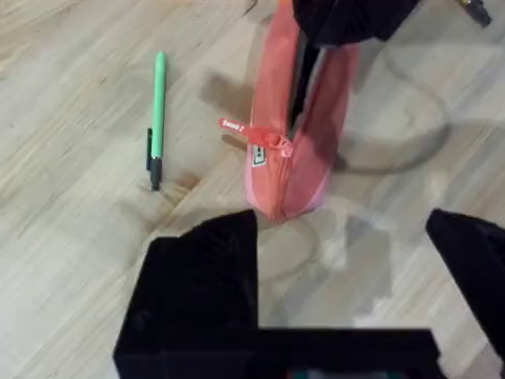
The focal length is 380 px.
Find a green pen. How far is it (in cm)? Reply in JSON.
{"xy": [155, 137], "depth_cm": 38.3}
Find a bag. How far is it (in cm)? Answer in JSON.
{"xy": [293, 142], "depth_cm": 31.0}
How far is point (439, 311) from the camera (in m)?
0.384
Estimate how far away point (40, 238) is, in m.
0.374
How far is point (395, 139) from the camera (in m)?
0.404
